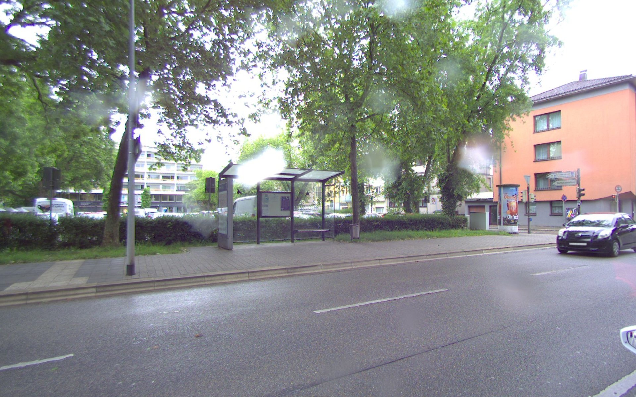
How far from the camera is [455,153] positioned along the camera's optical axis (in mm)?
20623

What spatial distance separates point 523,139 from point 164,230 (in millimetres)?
34527

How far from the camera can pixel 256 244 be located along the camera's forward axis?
11810 millimetres

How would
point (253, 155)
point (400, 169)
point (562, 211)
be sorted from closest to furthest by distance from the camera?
point (400, 169) → point (562, 211) → point (253, 155)

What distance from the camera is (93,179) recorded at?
183ft

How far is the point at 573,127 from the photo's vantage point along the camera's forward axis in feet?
97.4

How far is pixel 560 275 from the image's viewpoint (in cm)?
732

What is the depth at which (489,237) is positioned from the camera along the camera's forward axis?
15178 millimetres

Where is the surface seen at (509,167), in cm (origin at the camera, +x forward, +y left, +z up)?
(3441, -1991, 338)

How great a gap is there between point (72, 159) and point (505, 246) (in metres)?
56.6

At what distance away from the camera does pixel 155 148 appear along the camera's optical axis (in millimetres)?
15193

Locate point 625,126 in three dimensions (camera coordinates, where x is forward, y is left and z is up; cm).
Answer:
(2677, -2507, 587)

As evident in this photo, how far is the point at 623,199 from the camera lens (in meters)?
27.9

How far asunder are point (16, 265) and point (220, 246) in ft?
16.6

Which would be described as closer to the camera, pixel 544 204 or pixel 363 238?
pixel 363 238

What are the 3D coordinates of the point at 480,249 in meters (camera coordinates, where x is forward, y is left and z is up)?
(12.23, -5.99, -1.76)

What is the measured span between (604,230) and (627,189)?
22.0 metres

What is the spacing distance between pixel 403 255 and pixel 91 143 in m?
52.0

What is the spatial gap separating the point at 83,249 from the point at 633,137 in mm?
38658

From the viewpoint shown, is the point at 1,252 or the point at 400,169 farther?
the point at 400,169

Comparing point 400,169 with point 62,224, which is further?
point 400,169

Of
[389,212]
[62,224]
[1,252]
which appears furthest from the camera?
[389,212]

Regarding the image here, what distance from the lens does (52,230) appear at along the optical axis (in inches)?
447
